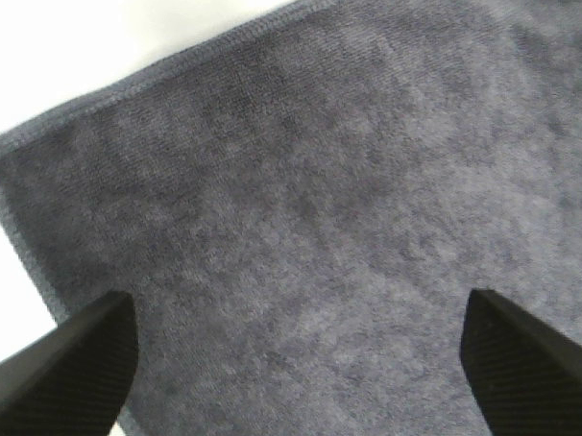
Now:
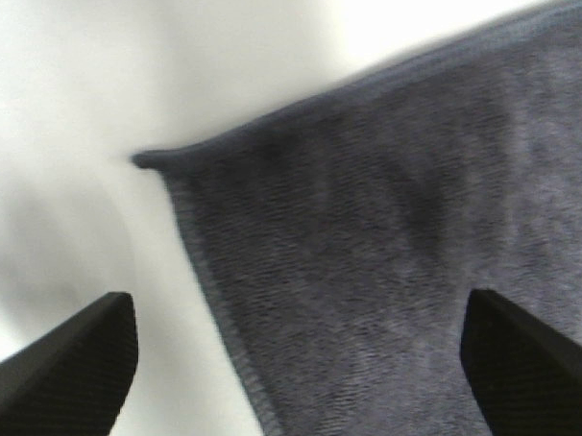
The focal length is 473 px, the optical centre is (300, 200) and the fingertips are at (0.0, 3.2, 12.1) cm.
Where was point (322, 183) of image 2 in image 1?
[106, 161]
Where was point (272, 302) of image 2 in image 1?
[79, 262]
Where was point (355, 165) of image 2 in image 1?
[135, 146]
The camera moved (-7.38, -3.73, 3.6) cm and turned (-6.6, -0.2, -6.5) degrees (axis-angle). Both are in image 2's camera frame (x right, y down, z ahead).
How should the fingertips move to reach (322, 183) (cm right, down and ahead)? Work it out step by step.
Match in image 1: (106, 161)
Lens distortion: small
With the camera's turn undone = (106, 161) rotated by (6.6, 0.2, 6.5) degrees = (113, 83)
Disparity in x = 113 - 322 = -209 px
Pixels from centre = 113 - 300 = -187 px
Depth = (focal length * move right - pixels from centre * move ahead) / disparity = (473 * (-7.38) - (-187) * 3.6) / (-209) = (-3490.74 - (-673.2)) / (-209) = -2817.54 / (-209) = 13.5 cm
Right of the camera = (x - centre x) * depth / focal length = (322 - 300) * 13.5 / 473 = 0.6 cm
Down from the camera = (y - centre y) * depth / focal length = (183 - 200) * 13.5 / 473 = -0.5 cm
From the fingertips = (right, down, depth) - fingertips = (0.6, -0.5, 13.5) - (0.0, 3.2, 12.1) = (0.6, -3.7, 1.4) cm
Between the fingers? no
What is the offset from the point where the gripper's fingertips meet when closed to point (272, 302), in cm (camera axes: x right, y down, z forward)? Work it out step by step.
Match in image 1: (79, 262)
Lens distortion: small
With the camera's turn undone = (79, 262) rotated by (6.6, 0.2, 6.5) degrees = (80, 182)
Disparity in x = 80 - 272 = -192 px
Pixels from centre = 80 - 300 = -220 px
Depth = (focal length * move right - pixels from centre * move ahead) / disparity = (473 * (-7.38) - (-220) * 3.6) / (-192) = (-3490.74 - (-792)) / (-192) = -2698.74 / (-192) = 14.1 cm
Right of the camera = (x - centre x) * depth / focal length = (272 - 300) * 14.1 / 473 = -0.8 cm
Down from the camera = (y - centre y) * depth / focal length = (302 - 200) * 14.1 / 473 = 3.0 cm
From the fingertips = (right, down, depth) - fingertips = (-0.8, 3.0, 14.1) - (0.0, 3.2, 12.1) = (-0.8, -0.2, 2.0) cm
Between the fingers? no
